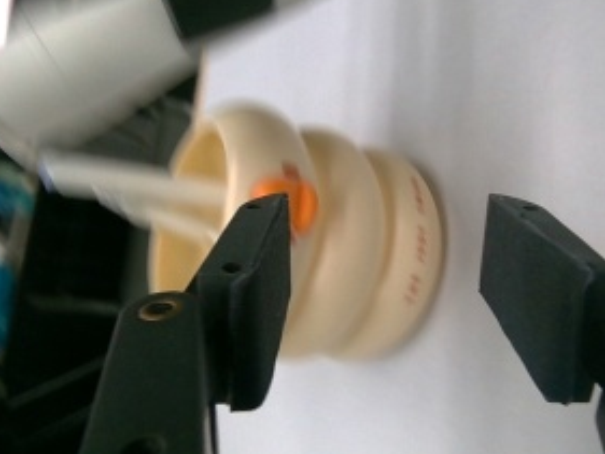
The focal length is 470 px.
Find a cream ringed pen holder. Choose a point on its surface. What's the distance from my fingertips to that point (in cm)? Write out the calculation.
Where the fingertips would meet: at (400, 255), depth: about 11.2 cm
Cream ringed pen holder: at (364, 216), depth: about 16.9 cm
Forward = object depth - fingertip depth = 16.9 - 11.2 = 5.7 cm
Right of the fingertips: about -0.7 cm
Down from the fingertips: about -1.1 cm
Total distance = sqrt(forward^2 + right^2 + down^2) = sqrt(5.7^2 + (-0.7)^2 + (-1.1)^2) = 5.8 cm
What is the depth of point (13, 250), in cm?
114.6
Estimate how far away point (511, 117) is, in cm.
18.9
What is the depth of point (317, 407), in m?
0.25
